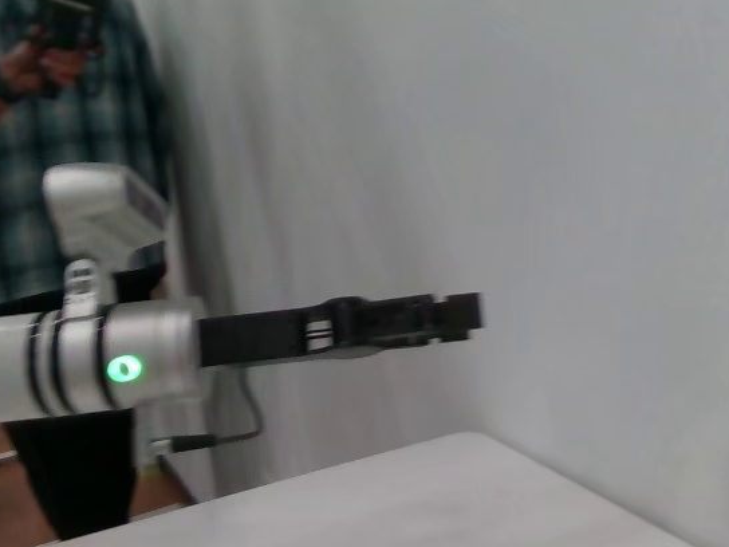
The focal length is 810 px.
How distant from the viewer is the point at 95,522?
1459 mm

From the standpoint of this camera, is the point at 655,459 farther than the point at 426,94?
No

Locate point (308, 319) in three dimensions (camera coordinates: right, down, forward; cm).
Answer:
(-2.7, 2.2, 39.0)

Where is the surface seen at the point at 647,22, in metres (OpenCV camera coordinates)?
(0.196, -0.174, 0.566)

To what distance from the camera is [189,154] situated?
5.297 ft

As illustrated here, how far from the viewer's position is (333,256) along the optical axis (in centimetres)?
110.0

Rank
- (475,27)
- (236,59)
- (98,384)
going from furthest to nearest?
(236,59) > (475,27) > (98,384)

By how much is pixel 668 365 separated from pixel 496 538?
0.191 m

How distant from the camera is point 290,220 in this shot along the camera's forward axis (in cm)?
121.4

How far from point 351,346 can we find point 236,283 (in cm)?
113.4

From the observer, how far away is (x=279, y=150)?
3.950 ft

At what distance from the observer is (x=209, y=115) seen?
145.9cm

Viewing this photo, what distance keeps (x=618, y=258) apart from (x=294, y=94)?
0.618 meters

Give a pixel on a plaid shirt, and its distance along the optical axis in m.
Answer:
(26, 129), 1.259 m

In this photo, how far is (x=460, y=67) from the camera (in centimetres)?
77.0

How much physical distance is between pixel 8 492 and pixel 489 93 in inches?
94.51

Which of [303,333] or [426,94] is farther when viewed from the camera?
[426,94]

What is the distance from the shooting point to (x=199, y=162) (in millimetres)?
1568
